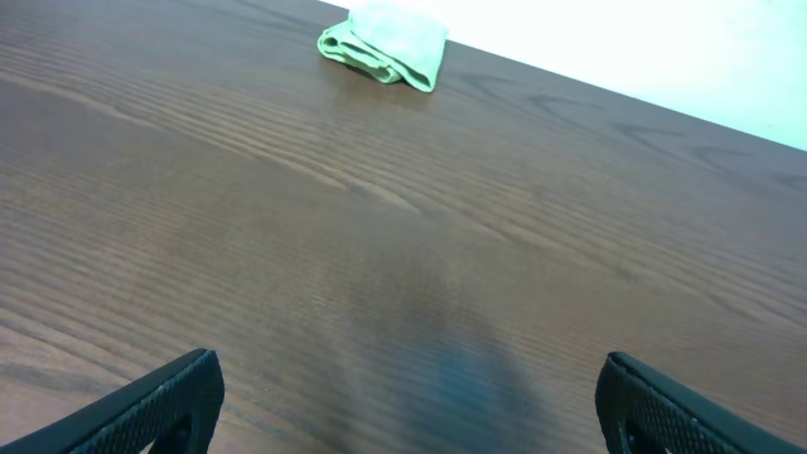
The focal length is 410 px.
Do you need to move left to be aligned with the light green cloth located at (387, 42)?
Yes.
How far ahead of the fingertips, along the approach axis, is the light green cloth? Measure in m. Answer in a sentence.
The approach-axis offset between the TCP and the light green cloth is 0.41 meters.
For pointing straight at the light green cloth, is the needed shift up or down in the camera frame? Answer in a sentence.
Aiming the end effector at the light green cloth requires, in the camera image, a move up.
